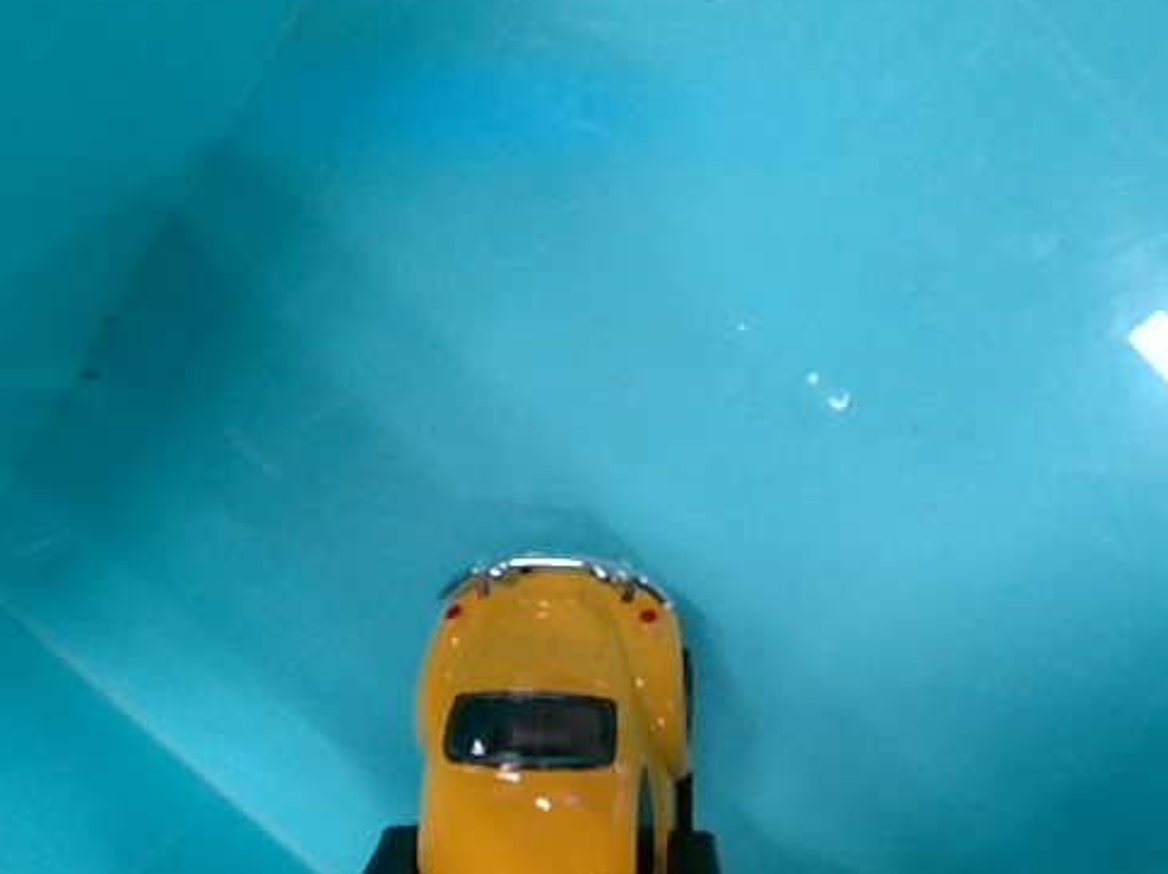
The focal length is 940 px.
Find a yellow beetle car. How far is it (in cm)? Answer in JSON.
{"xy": [552, 697], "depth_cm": 13.6}
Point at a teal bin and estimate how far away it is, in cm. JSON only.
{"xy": [923, 311], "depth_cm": 15.4}
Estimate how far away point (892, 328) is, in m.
0.155
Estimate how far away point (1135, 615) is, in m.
0.163
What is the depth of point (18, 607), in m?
0.201
